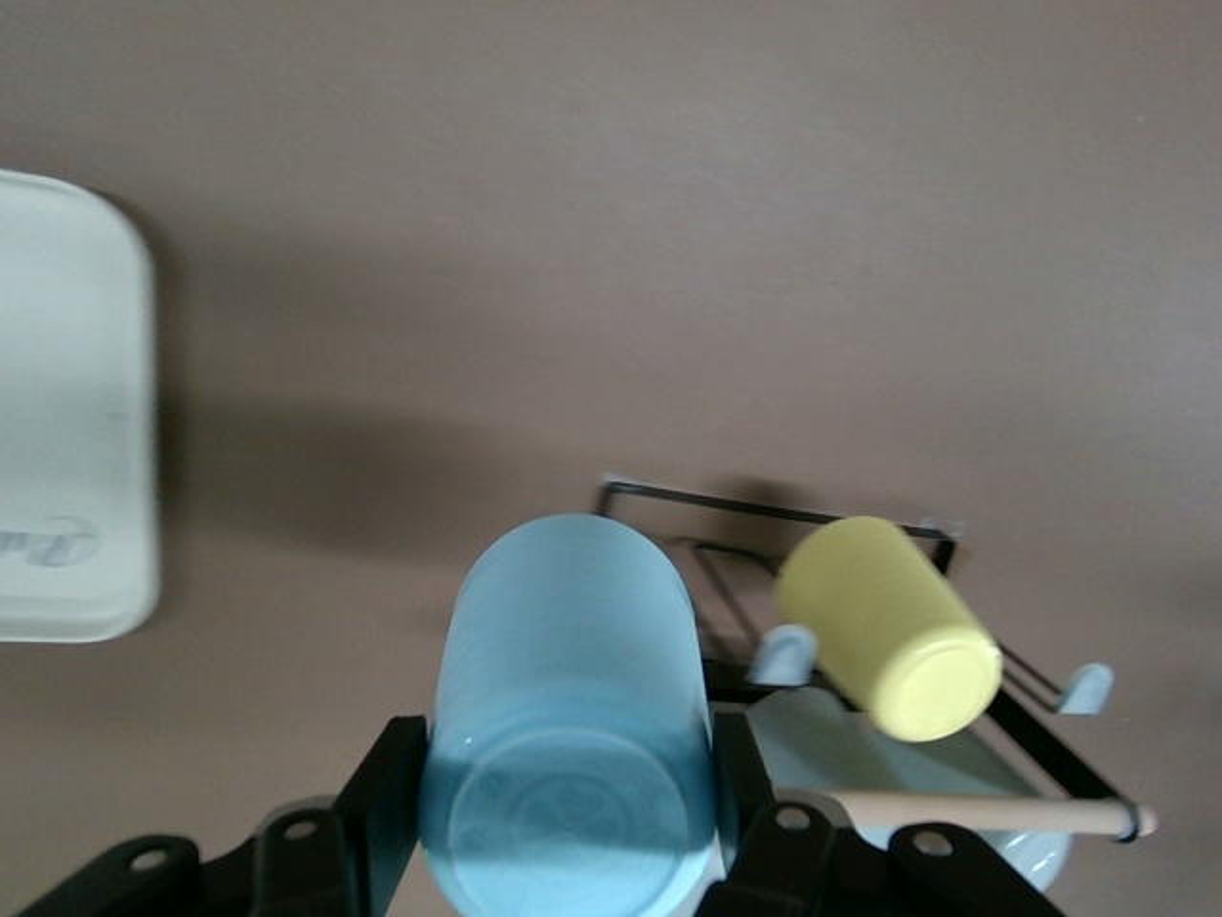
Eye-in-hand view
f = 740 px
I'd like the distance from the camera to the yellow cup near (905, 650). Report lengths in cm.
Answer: 29.5 cm
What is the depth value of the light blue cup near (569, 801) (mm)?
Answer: 128 mm
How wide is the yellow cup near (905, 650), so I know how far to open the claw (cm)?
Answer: 6.6 cm
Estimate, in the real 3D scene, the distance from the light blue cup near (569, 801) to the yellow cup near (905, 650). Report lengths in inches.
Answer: 8.2 in
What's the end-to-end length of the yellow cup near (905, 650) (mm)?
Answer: 104 mm
